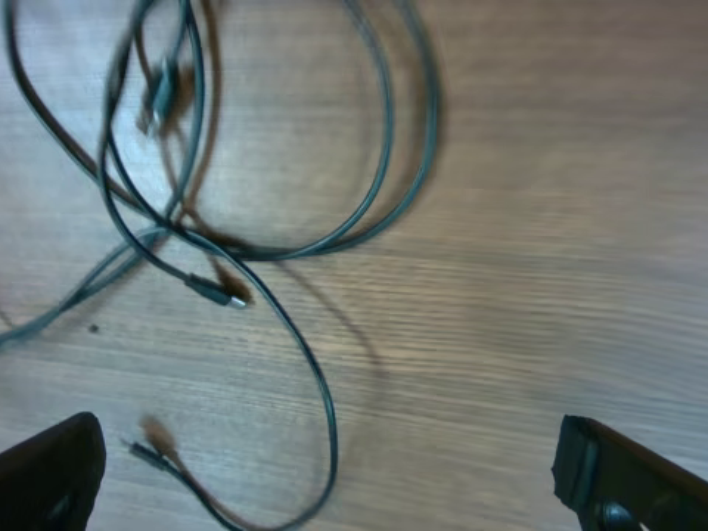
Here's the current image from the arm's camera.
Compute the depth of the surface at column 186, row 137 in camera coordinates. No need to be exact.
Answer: 23 centimeters.
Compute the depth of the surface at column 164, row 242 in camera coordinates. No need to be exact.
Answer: 24 centimeters.
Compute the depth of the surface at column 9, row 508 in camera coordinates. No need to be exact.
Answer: 7 centimeters.
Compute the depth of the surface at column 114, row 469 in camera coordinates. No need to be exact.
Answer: 26 centimeters.
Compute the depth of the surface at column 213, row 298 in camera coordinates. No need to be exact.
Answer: 23 centimeters.
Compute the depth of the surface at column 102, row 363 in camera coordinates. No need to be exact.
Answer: 25 centimeters.
